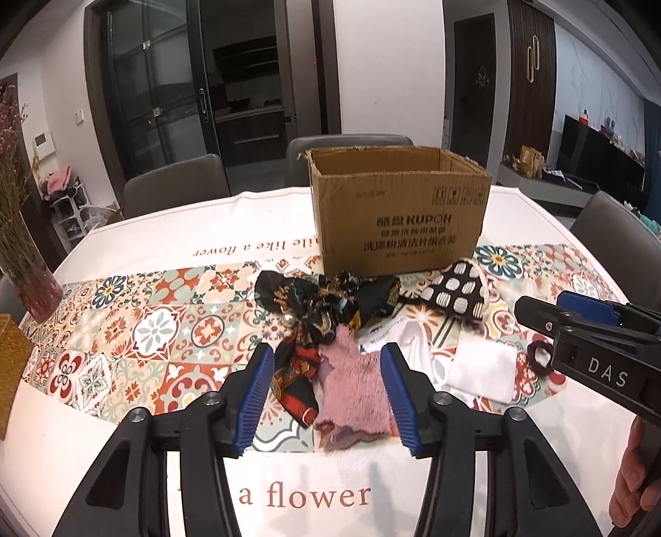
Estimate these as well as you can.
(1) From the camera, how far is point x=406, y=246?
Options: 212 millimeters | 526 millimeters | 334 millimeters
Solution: 334 millimeters
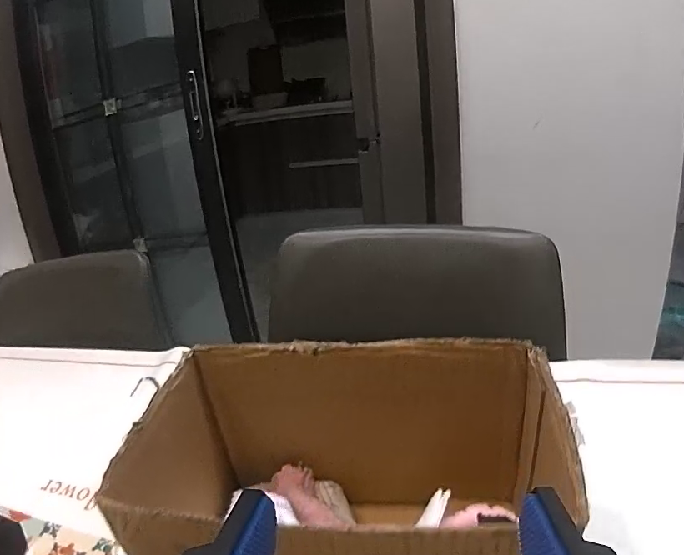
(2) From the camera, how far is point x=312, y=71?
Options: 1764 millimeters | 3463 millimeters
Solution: 3463 millimeters
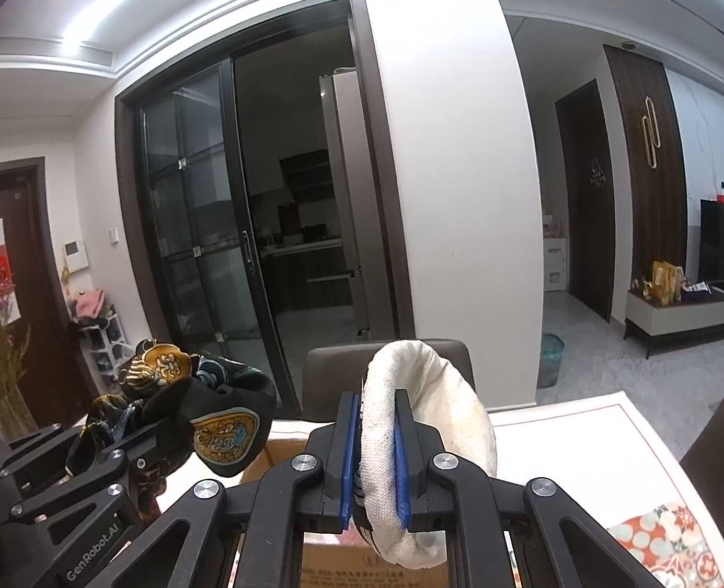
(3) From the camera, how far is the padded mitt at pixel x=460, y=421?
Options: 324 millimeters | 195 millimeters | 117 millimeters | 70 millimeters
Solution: 117 millimeters
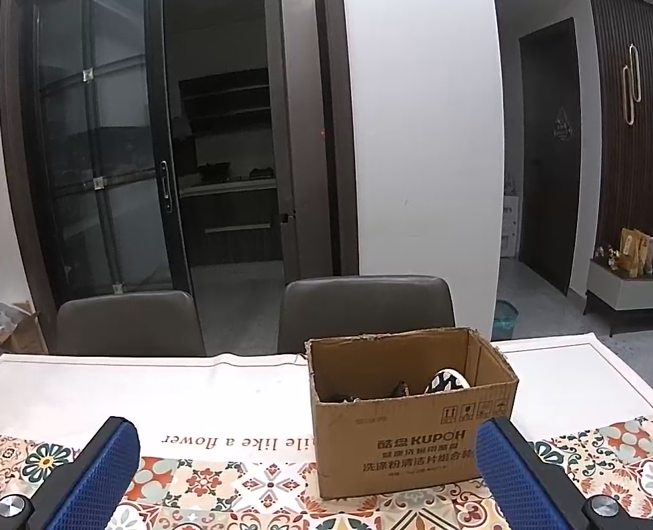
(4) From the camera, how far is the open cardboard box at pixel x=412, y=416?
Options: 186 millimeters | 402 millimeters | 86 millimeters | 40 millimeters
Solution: 402 millimeters
